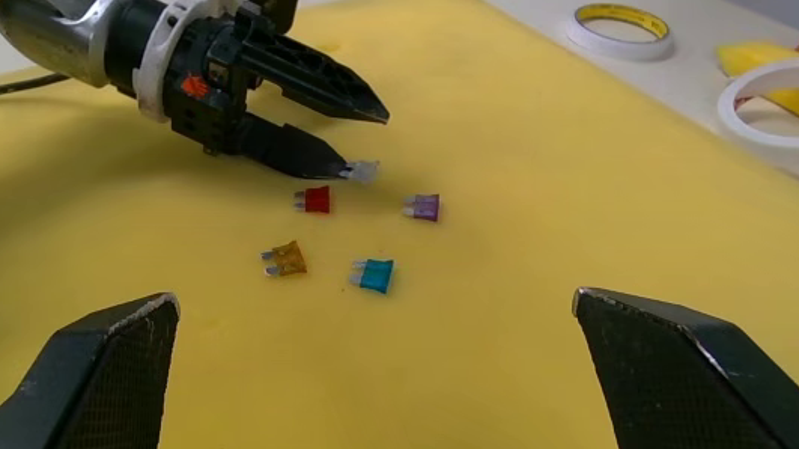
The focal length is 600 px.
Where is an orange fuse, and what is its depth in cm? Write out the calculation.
Pixel: (283, 258)
Edge pixels: (266, 264), (302, 256)
Apparent size = √((302 - 266)² + (264 - 256)²) = 37 px
Actual size ≈ 1.7 cm
Distance = focal length · actual size / apparent size = 600 · 1.7 / 37 = 27.6 cm
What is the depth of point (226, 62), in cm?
27.8
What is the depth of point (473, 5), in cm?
51.9
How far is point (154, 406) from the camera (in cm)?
9.0
